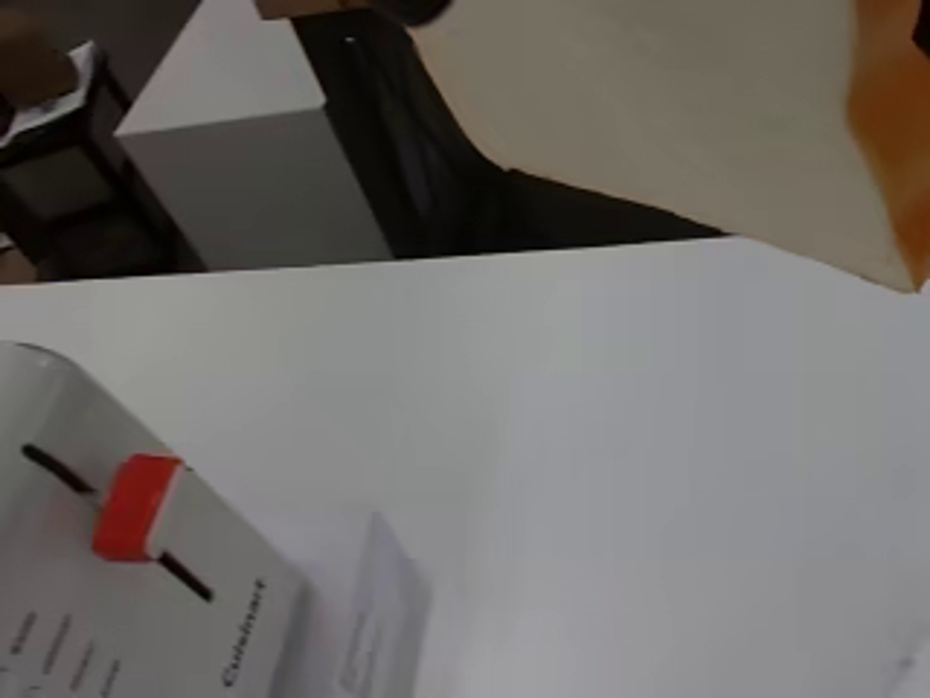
Input: Please, the length of the red lever?
(A) 7 centimetres
(B) 4 centimetres
Output: (B)
Input: the depth at the red lever?
(A) 58 centimetres
(B) 28 centimetres
Output: (B)
